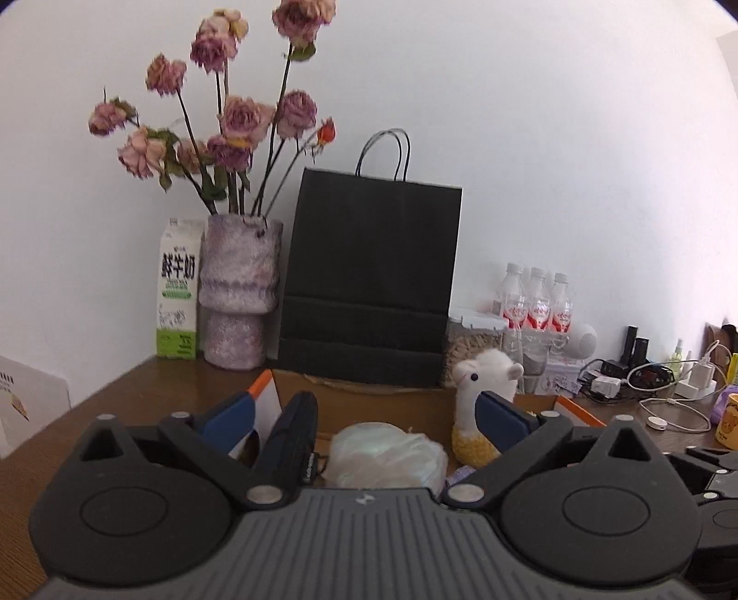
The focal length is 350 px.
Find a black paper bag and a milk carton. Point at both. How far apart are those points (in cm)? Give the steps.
Black paper bag: pixel (372, 250), depth ≈ 51.4 cm
Milk carton: pixel (178, 255), depth ≈ 49.8 cm
Gap across the image ≈ 31.6 cm
Depth gap = 51.4 − 49.8 = 1.6 cm
Total distance = √(gap across the image² + depth gap²) = √(31.6² + 1.6²) = 31.6 cm
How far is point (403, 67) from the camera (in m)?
0.57
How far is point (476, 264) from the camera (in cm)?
64.3
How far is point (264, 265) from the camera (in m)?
0.51
